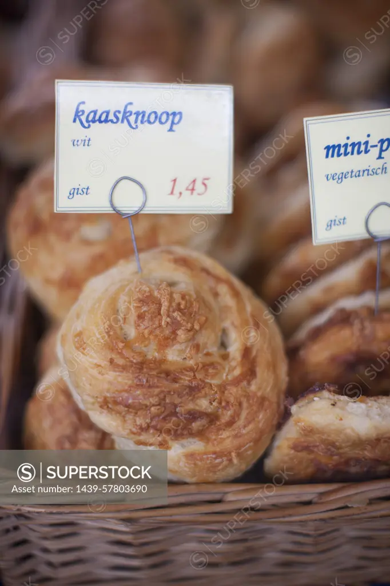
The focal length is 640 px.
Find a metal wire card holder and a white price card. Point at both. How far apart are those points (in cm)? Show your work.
Metal wire card holder: pixel (130, 214), depth ≈ 28.4 cm
White price card: pixel (144, 146), depth ≈ 28.1 cm
Offset across the image ≈ 3.0 cm
Depth offset = 28.4 − 28.1 = 0.3 cm
Straight-line distance = √(offset across the image² + depth offset²) = √(3.0² + 0.3²) = 3.0 cm
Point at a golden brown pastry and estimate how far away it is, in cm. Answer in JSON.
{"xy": [177, 363], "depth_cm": 27.3}
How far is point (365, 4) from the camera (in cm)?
36.7
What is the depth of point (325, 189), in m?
0.286
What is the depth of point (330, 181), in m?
0.286
